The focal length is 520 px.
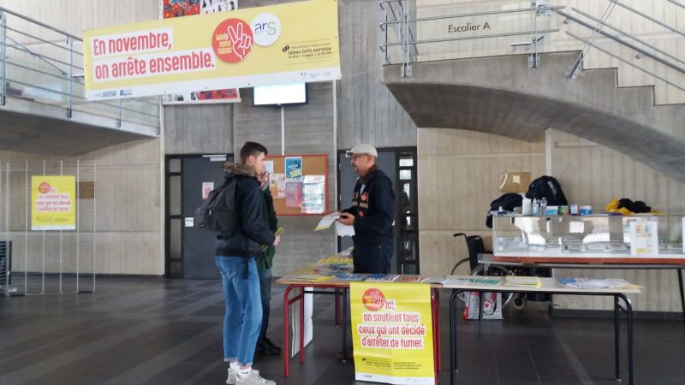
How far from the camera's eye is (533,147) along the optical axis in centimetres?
783

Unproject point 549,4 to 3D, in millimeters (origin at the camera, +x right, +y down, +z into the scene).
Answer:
(2111, -1919, 5297)

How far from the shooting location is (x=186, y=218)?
379 inches

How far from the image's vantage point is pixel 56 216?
8398 mm

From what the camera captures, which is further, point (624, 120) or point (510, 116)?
point (510, 116)

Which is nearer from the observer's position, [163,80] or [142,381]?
[142,381]

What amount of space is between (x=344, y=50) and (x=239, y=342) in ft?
20.4

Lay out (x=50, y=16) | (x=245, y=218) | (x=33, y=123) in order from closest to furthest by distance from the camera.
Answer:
(x=245, y=218) → (x=33, y=123) → (x=50, y=16)

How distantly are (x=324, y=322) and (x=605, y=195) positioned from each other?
12.3 feet

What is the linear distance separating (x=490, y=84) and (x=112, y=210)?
25.1 feet

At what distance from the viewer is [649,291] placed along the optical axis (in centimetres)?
618

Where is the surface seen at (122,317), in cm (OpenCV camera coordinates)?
(-276, 157, 649)

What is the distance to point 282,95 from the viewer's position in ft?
29.4

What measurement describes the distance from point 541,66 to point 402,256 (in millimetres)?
4371

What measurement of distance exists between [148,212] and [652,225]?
318 inches

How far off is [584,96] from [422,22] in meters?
1.77

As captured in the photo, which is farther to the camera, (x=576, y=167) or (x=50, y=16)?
(x=50, y=16)

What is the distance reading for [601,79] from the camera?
16.4ft

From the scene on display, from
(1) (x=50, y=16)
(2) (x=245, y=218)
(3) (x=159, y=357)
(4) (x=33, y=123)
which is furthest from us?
(1) (x=50, y=16)

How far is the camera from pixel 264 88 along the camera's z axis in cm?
905

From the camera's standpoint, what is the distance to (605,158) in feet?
20.8

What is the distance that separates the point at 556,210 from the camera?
5816 millimetres

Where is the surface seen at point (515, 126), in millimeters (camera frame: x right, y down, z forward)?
(2292, -881, 6891)
